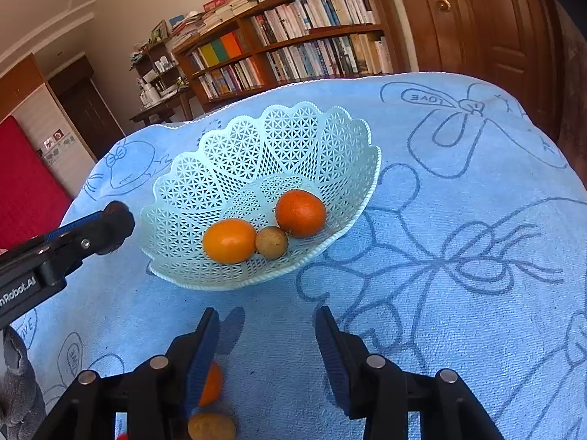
the blue towel at (456, 306) is the destination; in depth from the camera, the small yellow-brown fruit at (272, 242) goes closer
For the blue towel at (456, 306) to get to the small yellow-brown fruit at (272, 242), it must be dragged across the image to the left.
The small yellow-brown fruit at (272, 242) is the target; the vertical direction the brown-yellow fruit at (212, 430) needs to travel in the image is up.
Relative to the small yellow-brown fruit at (272, 242), the brown-yellow fruit at (212, 430) in camera depth is closer.
